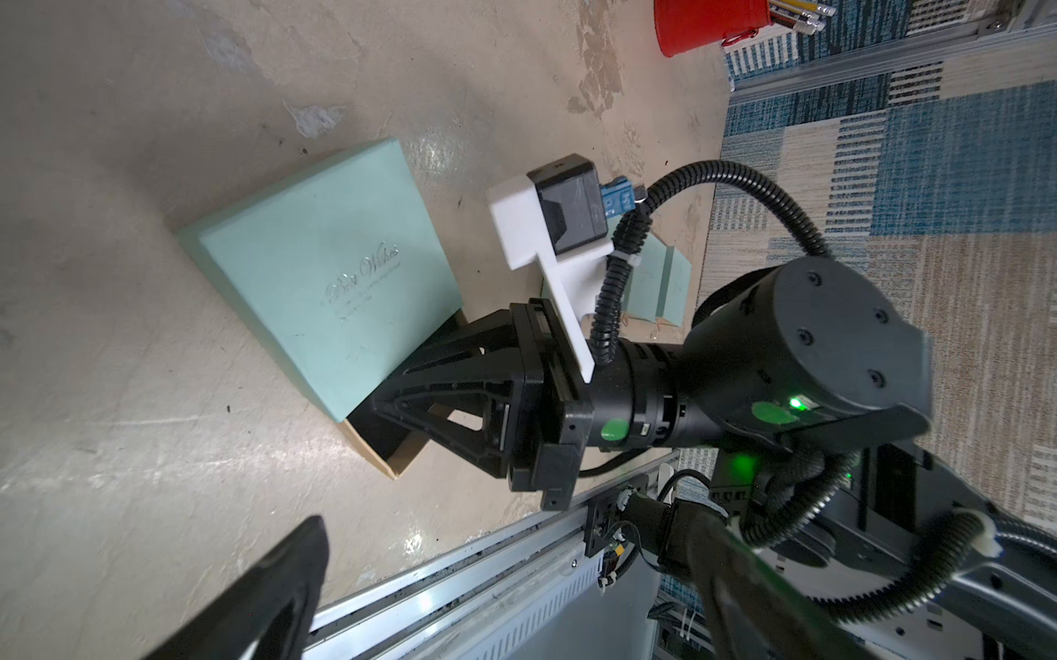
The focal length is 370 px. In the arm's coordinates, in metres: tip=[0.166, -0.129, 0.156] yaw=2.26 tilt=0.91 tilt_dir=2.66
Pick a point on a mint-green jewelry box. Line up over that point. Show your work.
Mint-green jewelry box: at (326, 274)
Spot straight below the gripper: (334, 421)
Gap right in the picture ≈ 0.001 m
Gap up in the picture ≈ 0.059 m
Picture right, in the arm's axes = (cos(yaw), sin(yaw)) = (cos(2.26), sin(2.26)) = (-0.636, 0.772)
Picture up, in the arm's axes = (-sin(yaw), cos(yaw)) = (-0.772, -0.636)
Move = gap right * picture right + gap up * picture up = 0.001 * (-0.636, 0.772) + 0.059 * (-0.772, -0.636) = (-0.046, -0.037) m
New position = tip + move = (0.166, -0.129) + (-0.046, -0.037) = (0.120, -0.166) m
Distance to move = sqrt((-0.046)^2 + (-0.037)^2) = 0.059 m
Lined up before the move (within 0.02 m)? 0.059 >= 0.02, so no
